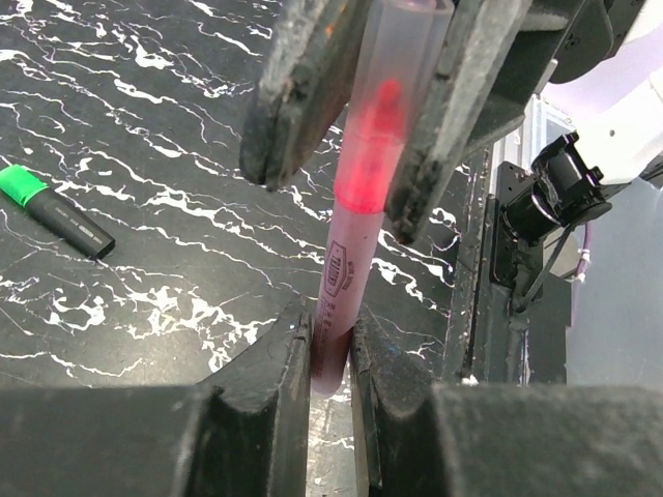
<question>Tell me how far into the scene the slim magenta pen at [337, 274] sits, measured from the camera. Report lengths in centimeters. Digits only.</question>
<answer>11.2</answer>
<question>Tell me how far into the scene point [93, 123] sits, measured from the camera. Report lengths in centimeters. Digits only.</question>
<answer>44.8</answer>
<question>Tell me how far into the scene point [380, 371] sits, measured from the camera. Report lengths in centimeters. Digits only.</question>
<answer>8.4</answer>
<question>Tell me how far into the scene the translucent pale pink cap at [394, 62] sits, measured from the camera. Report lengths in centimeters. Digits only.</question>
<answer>6.6</answer>
